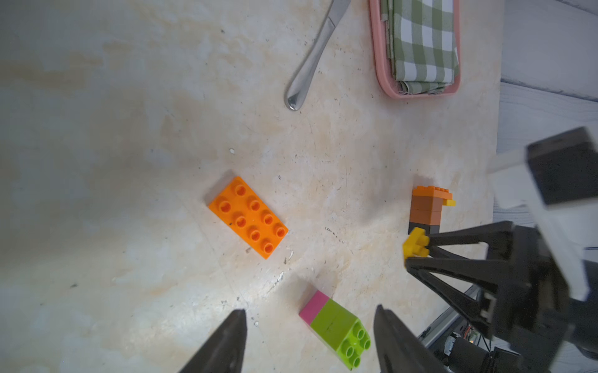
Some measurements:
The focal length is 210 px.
**Question:** Distance from the end of the fingers to the small magenta plastic brick at [314, 306], please.
**Answer:** The small magenta plastic brick at [314, 306] is 12.8 centimeters away.

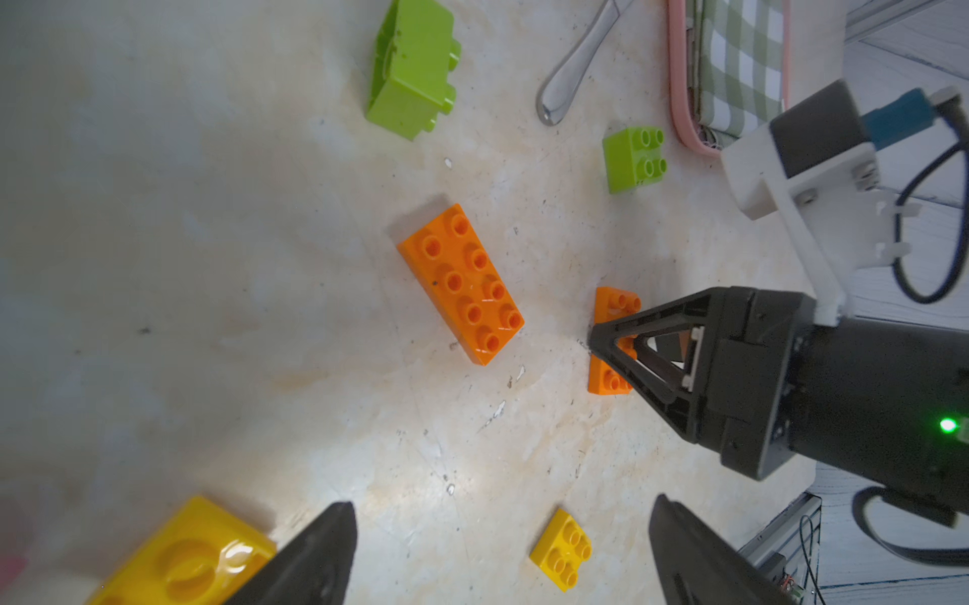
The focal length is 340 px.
**Question:** Distance from the end of the fingers to the knife, please.
**Answer:** The knife is 19.2 centimeters away.

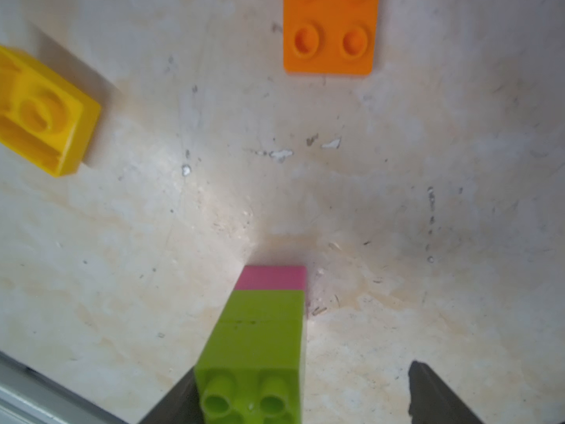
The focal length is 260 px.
**Question:** Distance from the end of the fingers to the lime green lego brick at [252, 305], please.
**Answer:** The lime green lego brick at [252, 305] is 3.1 centimeters away.

